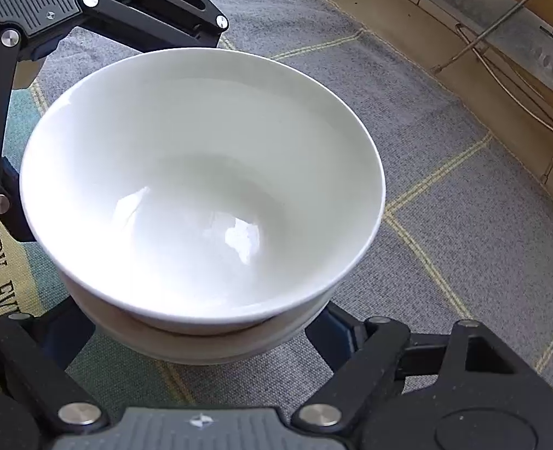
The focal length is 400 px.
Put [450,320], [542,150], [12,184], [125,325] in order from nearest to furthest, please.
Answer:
[125,325], [12,184], [450,320], [542,150]

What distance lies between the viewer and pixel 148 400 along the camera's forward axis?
166 mm

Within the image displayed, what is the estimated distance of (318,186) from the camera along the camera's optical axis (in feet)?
0.432

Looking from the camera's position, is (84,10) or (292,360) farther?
(292,360)

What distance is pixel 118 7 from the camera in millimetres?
138

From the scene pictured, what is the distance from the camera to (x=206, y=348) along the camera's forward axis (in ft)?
0.318

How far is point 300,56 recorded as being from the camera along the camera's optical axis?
1.050 ft

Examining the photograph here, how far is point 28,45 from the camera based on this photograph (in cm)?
11.6

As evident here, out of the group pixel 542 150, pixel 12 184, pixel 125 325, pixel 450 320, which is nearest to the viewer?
pixel 125 325

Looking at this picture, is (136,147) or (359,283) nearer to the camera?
(136,147)

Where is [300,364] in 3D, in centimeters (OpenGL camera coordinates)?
(1.3, -6.7, -18.9)

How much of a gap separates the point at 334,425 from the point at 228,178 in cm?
10.3

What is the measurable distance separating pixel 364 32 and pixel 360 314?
0.887 feet

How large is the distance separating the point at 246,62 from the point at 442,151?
207 millimetres

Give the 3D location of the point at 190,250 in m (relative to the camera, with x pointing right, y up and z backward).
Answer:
(-0.028, -0.008, -0.131)

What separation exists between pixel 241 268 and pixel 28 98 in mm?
226

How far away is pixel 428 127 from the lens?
0.988 ft

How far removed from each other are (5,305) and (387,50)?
36.2 cm

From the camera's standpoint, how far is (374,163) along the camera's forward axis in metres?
0.115

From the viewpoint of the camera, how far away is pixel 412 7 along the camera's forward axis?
42.9 centimetres

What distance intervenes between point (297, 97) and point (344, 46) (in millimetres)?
241

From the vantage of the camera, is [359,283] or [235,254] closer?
[235,254]

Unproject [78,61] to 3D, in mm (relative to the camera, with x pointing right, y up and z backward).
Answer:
(-152, 128, -272)
